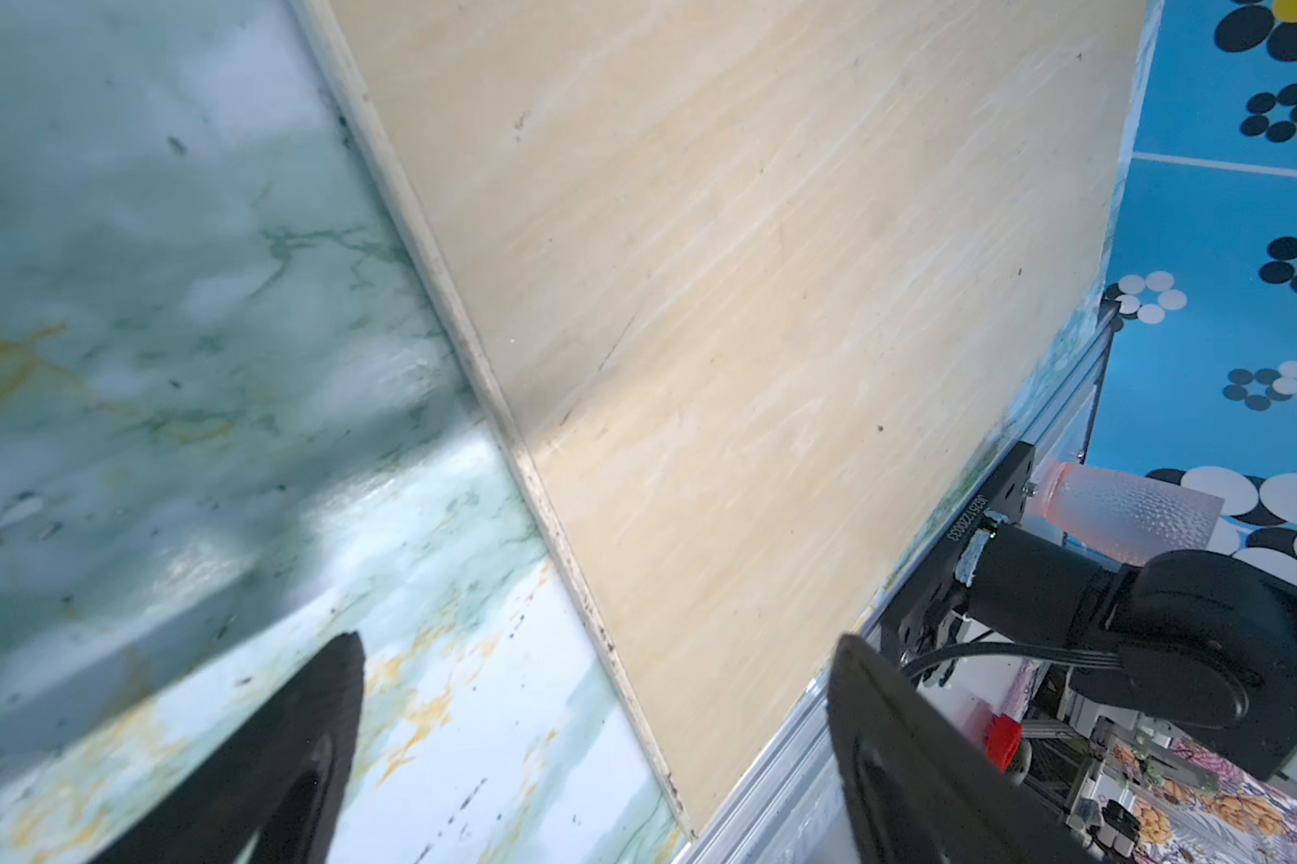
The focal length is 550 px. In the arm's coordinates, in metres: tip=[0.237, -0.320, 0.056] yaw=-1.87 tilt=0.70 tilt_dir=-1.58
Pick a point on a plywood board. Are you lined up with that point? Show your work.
Plywood board: at (741, 129)
Going straight down, the gripper lands at: (477, 554)
Offset right in the picture ~ 0.076 m
Offset up in the picture ~ 0.087 m
Picture right, in the arm's axes = (cos(yaw), sin(yaw)) = (cos(-1.87), sin(-1.87)) = (-0.295, -0.956)
Picture up, in the arm's axes = (-sin(yaw), cos(yaw)) = (0.956, -0.295)
Move = offset right * picture right + offset up * picture up = 0.076 * (-0.295, -0.956) + 0.087 * (0.956, -0.295) = (0.061, -0.098) m
New position = tip + move = (0.237, -0.320) + (0.061, -0.098) = (0.298, -0.418) m
Length of the move = sqrt(0.061**2 + (-0.098)**2) = 0.115 m
Lined up (within 0.02 m)? 0.115 >= 0.02, so no
